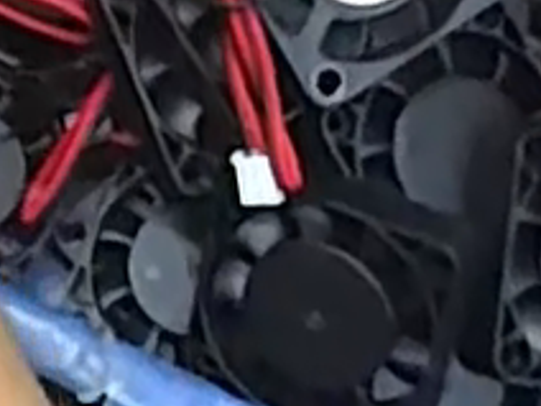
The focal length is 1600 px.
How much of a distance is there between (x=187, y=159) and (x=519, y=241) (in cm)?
5.3

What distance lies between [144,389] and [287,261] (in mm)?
30

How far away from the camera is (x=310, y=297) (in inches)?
9.94

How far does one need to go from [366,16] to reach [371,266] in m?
0.04

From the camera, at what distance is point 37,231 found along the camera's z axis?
29.3 cm

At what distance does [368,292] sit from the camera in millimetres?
250

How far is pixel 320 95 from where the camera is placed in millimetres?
244

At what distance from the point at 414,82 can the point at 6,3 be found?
2.75 inches

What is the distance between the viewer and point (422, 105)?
0.26 meters

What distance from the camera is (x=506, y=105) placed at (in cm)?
26.8

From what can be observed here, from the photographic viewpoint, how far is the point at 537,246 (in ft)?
0.85

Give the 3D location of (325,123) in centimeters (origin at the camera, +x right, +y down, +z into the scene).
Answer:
(0.8, -1.2, 25.2)

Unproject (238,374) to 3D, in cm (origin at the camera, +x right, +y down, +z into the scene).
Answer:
(-0.5, 2.8, 26.2)

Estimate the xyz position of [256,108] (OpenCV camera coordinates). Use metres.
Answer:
(-0.002, -0.014, 0.239)

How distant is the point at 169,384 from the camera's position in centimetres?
25.5

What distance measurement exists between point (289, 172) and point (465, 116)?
3.8 cm

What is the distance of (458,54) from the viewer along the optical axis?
0.26 meters
